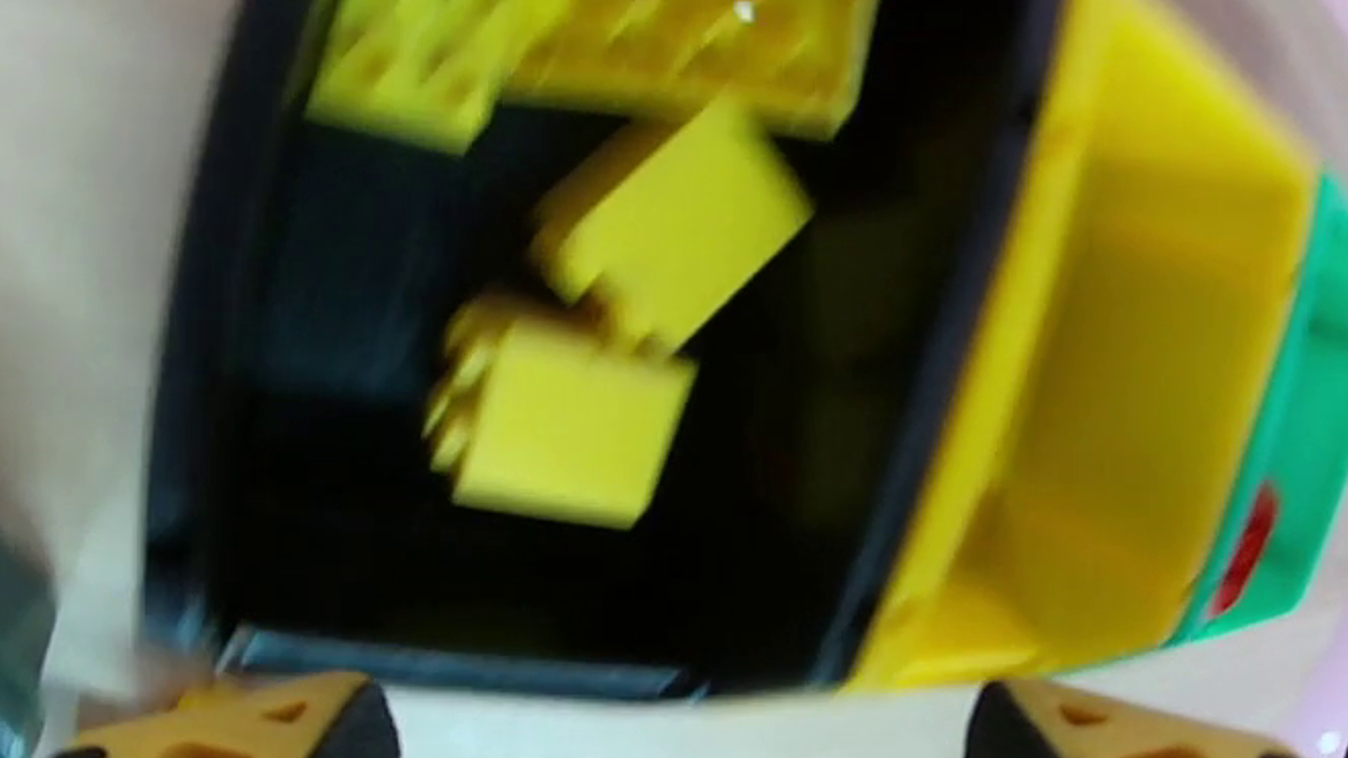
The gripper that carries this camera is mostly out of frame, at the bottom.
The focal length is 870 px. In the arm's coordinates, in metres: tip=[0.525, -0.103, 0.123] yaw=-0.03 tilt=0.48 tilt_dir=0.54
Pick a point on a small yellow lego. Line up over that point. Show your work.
Small yellow lego: pixel (654, 13)
Going straight down, the gripper lands at: (521, 480)
Error right in the picture ≈ 0.028 m
Error up in the picture ≈ 0.086 m
Picture right, in the arm's axes = (cos(yaw), sin(yaw)) = (cos(-0.03), sin(-0.03)) = (1.000, -0.030)
Picture up, in the arm's axes = (-sin(yaw), cos(yaw)) = (0.030, 1.000)
Move = error right × picture right + error up × picture up = 0.028 × (1.000, -0.030) + 0.086 × (0.030, 1.000) = (0.031, 0.085) m
Goal = tip + move = (0.525, -0.103) + (0.031, 0.085) = (0.556, -0.018) m
Length of the move = √(0.031² + 0.085²) = 0.090 m
Already lined up (within 0.02 m)? 0.090 ≥ 0.02, so no
